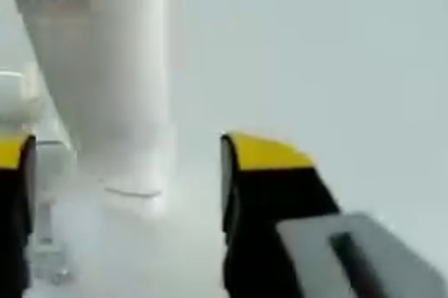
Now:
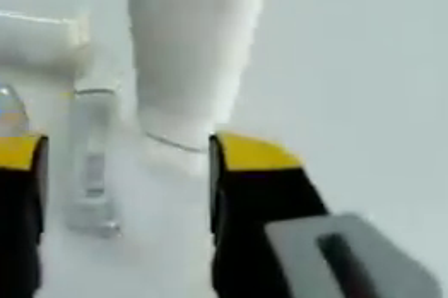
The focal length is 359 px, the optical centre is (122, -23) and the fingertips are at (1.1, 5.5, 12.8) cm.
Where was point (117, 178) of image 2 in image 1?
[69, 225]
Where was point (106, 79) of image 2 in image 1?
[57, 131]
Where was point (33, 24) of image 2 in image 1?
out of view
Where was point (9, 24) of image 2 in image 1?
out of view
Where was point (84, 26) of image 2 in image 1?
[32, 81]
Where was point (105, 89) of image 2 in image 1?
[55, 141]
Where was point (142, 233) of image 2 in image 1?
[97, 278]
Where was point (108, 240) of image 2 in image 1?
[61, 286]
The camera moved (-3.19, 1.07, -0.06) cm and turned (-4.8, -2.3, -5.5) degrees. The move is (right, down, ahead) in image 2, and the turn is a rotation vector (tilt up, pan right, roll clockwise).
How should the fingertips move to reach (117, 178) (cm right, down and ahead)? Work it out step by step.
Same point in image 1: (69, 225)
Lens distortion: too large to triangulate
Depth ~ 18.1 cm
Right of the camera ~ -0.3 cm
Down from the camera ~ 11.4 cm
Offset = (right, down, depth) - fingertips = (-0.3, 11.4, 18.1) - (1.1, 5.5, 12.8) = (-1.4, 5.9, 5.3) cm
Between the fingers? no
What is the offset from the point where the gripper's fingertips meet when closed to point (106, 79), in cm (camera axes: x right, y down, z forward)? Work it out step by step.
Same point in image 1: (57, 131)
Lens distortion: too large to triangulate
Depth ~ 21.4 cm
Right of the camera ~ -1.0 cm
Down from the camera ~ 6.3 cm
Offset = (right, down, depth) - fingertips = (-1.0, 6.3, 21.4) - (1.1, 5.5, 12.8) = (-2.1, 0.8, 8.6) cm
Between the fingers? no
